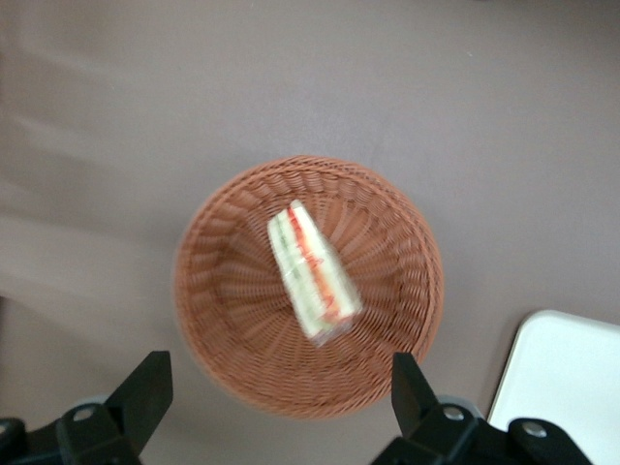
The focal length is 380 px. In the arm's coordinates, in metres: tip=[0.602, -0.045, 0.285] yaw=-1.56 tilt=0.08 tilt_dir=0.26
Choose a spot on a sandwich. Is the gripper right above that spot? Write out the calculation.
Sandwich: at (313, 273)
Where the gripper would land: (302, 274)
Offset right in the picture: about 0.010 m
Offset up in the picture: about 0.001 m
Picture right, in the arm's axes = (cos(yaw), sin(yaw)) = (cos(-1.56), sin(-1.56)) = (0.011, -1.000)
Picture up, in the arm's axes = (-sin(yaw), cos(yaw)) = (1.000, 0.011)
Move = offset right * picture right + offset up * picture up = 0.010 * (0.011, -1.000) + 0.001 * (1.000, 0.011) = (0.001, -0.010) m
Goal = tip + move = (0.602, -0.045) + (0.001, -0.010) = (0.603, -0.055) m
Distance to move = sqrt(0.001^2 + (-0.010)^2) = 0.010 m
Lined up (within 0.02 m)? 0.010 < 0.02, so yes
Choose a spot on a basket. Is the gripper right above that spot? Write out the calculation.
Basket: at (223, 321)
Where the gripper would land: (302, 274)
Offset right in the picture: about -0.101 m
Offset up in the picture: about -0.073 m
Picture right, in the arm's axes = (cos(yaw), sin(yaw)) = (cos(-1.56), sin(-1.56)) = (0.011, -1.000)
Picture up, in the arm's axes = (-sin(yaw), cos(yaw)) = (1.000, 0.011)
Move = offset right * picture right + offset up * picture up = -0.101 * (0.011, -1.000) + (-0.073) * (1.000, 0.011) = (-0.074, 0.100) m
Goal = tip + move = (0.602, -0.045) + (-0.074, 0.100) = (0.528, 0.055) m
Distance to move = sqrt((-0.074)^2 + 0.100^2) = 0.124 m
Lined up (within 0.02 m)? 0.124 >= 0.02, so no
